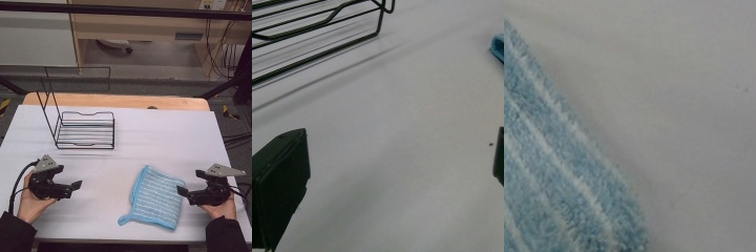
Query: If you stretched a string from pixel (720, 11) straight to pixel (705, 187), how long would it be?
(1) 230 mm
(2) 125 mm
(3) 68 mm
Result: (2) 125 mm
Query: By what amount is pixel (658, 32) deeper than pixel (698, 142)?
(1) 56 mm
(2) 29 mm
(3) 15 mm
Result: (1) 56 mm
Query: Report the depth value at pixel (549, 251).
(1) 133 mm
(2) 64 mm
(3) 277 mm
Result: (1) 133 mm
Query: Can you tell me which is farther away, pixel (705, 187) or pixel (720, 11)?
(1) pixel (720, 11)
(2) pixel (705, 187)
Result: (1) pixel (720, 11)
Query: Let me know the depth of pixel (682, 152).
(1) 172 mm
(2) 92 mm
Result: (1) 172 mm
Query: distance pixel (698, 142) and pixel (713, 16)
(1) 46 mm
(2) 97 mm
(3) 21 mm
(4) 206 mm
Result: (2) 97 mm
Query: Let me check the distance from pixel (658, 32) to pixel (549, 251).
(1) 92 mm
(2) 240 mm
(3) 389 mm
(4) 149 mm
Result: (4) 149 mm
